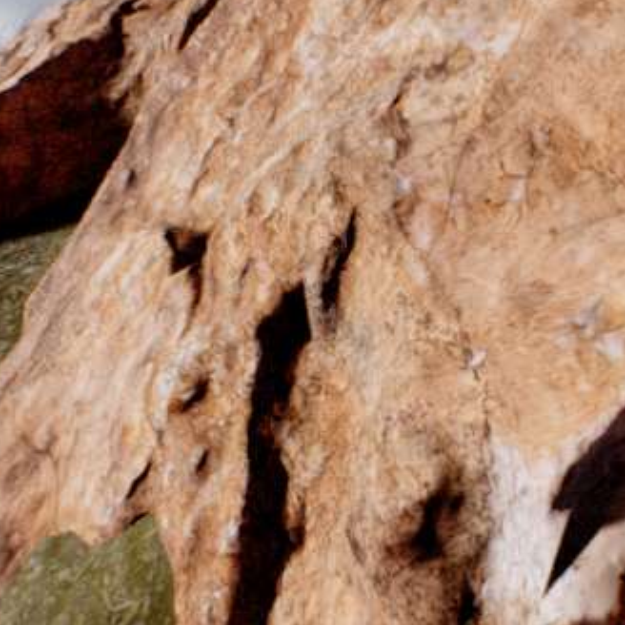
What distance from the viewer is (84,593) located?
70.2ft

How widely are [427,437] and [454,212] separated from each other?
731 centimetres

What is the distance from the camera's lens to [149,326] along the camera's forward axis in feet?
86.3

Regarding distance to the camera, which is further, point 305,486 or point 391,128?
point 391,128

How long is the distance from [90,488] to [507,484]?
17328 millimetres

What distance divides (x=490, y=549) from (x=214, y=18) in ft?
115

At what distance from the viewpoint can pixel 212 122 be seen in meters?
34.0

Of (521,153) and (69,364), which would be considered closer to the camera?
(521,153)

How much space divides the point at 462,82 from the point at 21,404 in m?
23.3

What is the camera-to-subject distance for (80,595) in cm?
2144

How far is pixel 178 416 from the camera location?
21258 millimetres

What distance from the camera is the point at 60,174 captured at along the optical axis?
157ft

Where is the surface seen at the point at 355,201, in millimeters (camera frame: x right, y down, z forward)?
(1467, -3397, 19269)

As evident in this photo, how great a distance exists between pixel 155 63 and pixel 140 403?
33912 millimetres

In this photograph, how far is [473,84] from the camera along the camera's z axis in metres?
19.5

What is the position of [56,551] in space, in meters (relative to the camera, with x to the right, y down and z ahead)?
(-8.97, 8.74, 23.59)

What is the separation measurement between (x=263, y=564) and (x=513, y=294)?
1079 cm

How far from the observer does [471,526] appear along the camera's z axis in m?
12.2

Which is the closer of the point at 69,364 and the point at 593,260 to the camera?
the point at 593,260

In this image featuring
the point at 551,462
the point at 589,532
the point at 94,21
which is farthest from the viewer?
the point at 94,21

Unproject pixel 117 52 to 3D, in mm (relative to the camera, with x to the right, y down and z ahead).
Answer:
(-14533, -20077, 53081)

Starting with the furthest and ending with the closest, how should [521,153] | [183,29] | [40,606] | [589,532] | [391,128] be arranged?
[183,29], [40,606], [391,128], [521,153], [589,532]

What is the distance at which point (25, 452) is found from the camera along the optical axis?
28.1 meters
